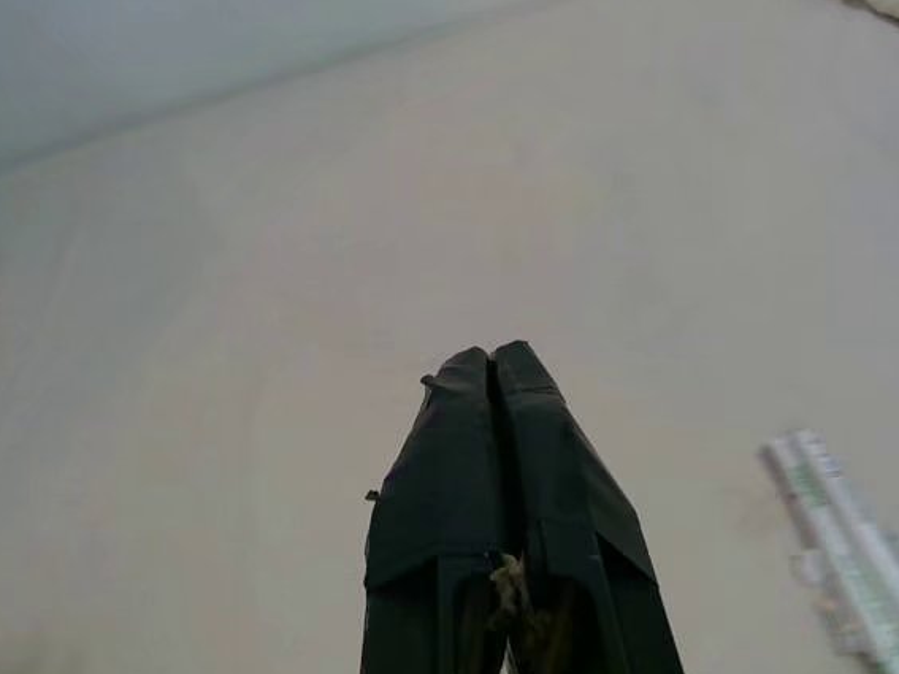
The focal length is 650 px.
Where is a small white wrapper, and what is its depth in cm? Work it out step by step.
Pixel: (844, 554)
Endpoints: (807, 583), (896, 534)
Span in the image = √((896 - 807)² + (583 - 534)²) = 102 px
Physical span ≈ 5.0 cm
Depth = focal length · physical span / span in the image = 650 · 5.0 / 102 = 31.9 cm
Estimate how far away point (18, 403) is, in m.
0.577
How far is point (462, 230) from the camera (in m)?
0.572
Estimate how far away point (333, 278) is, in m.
0.573
